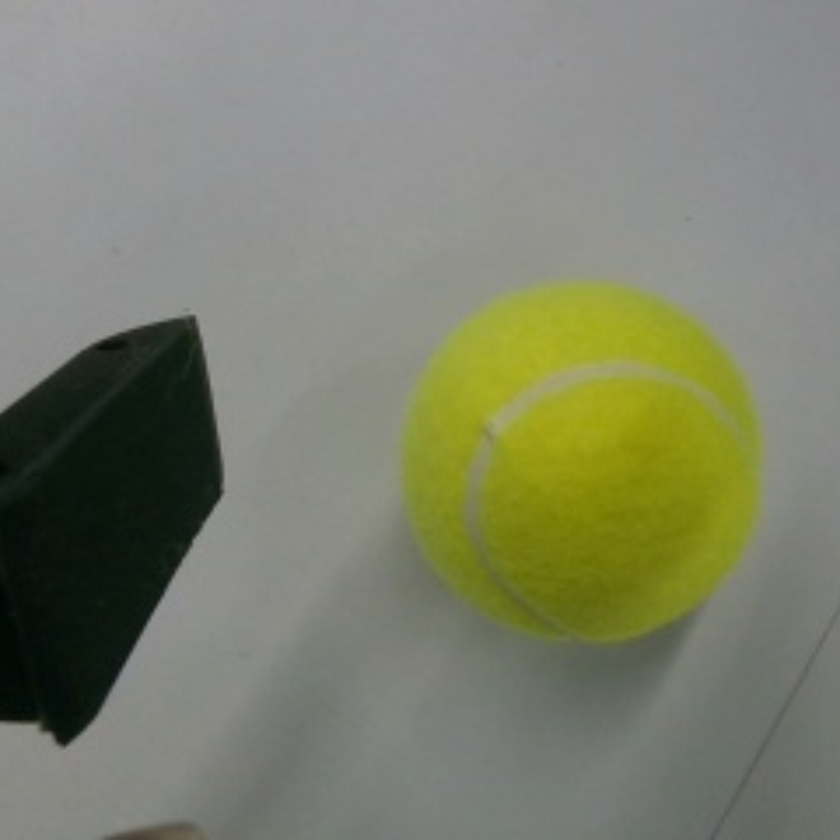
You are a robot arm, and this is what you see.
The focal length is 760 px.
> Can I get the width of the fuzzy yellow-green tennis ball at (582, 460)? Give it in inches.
~2.4 in
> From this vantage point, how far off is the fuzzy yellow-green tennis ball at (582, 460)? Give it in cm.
~11.2 cm
